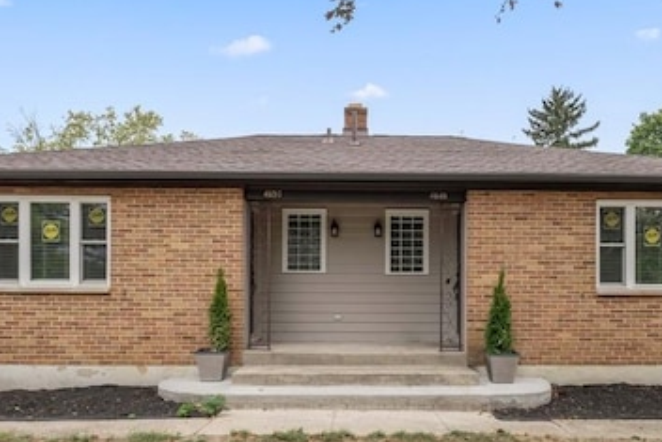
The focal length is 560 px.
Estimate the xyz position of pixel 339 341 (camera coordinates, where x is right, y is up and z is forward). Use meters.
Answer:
(0.16, -2.06, 9.37)

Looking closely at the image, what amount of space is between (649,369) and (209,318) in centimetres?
627

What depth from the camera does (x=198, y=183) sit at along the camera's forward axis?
8191 mm

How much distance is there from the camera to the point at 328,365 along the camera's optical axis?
310 inches

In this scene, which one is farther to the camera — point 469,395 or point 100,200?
point 100,200

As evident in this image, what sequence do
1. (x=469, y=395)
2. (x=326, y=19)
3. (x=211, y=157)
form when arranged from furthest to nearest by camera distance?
(x=211, y=157), (x=469, y=395), (x=326, y=19)

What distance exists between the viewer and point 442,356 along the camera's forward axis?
7.94 m

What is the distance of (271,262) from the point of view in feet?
32.1

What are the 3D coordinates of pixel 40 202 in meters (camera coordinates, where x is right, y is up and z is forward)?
(-4.09, 0.22, 8.27)

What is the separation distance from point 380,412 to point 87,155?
6229 mm

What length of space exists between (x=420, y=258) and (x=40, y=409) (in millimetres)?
6109

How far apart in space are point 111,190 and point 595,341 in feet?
23.7

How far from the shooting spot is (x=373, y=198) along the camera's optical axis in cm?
847

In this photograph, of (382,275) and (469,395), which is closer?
(469,395)

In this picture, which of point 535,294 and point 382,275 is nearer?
point 535,294

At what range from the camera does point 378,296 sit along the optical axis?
9606 millimetres

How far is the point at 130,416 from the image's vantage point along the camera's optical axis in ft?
21.1

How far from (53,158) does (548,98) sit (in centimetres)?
4106

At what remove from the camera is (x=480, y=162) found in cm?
892

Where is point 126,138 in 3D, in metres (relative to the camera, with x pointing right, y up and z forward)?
(-11.88, 4.66, 34.46)

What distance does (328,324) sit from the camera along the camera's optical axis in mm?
9560

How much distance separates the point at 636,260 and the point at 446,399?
3.64 m

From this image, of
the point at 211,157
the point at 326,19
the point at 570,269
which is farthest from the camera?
the point at 211,157
